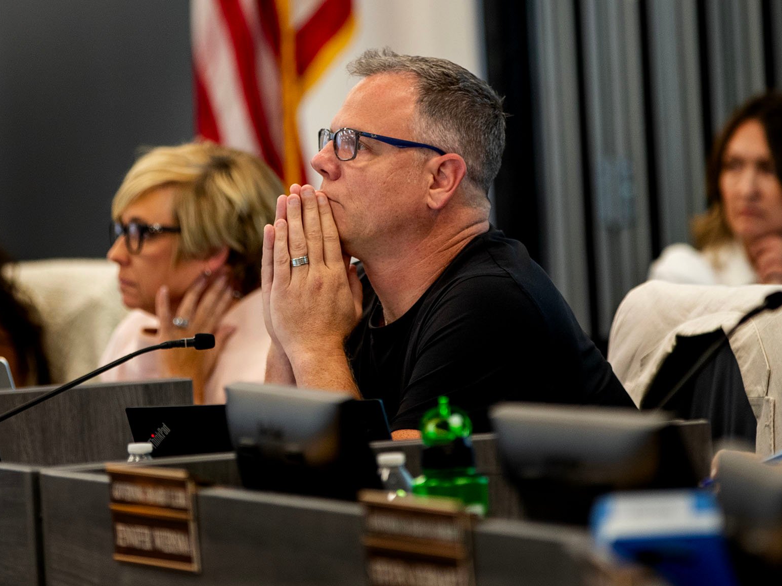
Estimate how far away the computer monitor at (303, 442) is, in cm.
514.7
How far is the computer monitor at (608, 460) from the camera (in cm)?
426.8
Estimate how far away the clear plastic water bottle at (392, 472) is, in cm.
522.4
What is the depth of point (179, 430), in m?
5.434
